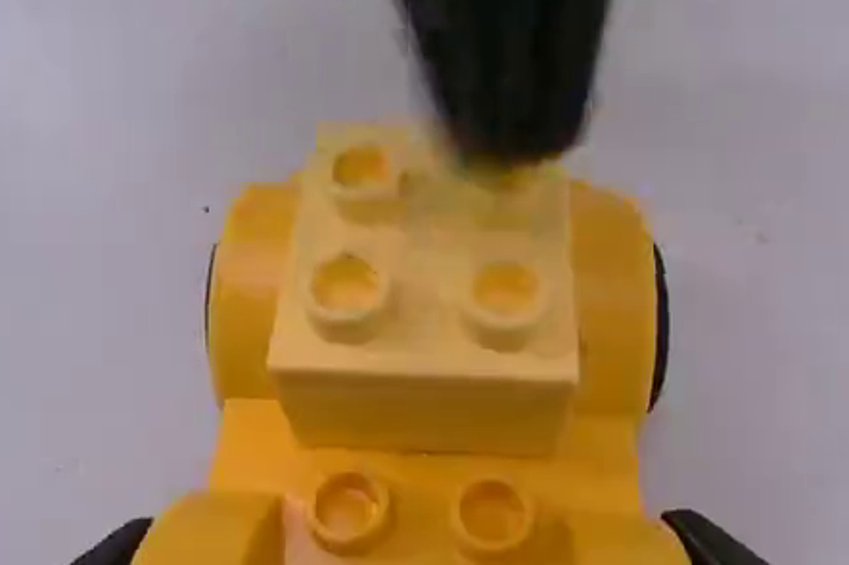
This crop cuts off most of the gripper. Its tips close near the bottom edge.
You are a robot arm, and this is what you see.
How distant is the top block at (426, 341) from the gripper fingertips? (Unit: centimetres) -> 3.3 centimetres
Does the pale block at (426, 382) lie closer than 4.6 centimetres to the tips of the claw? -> yes
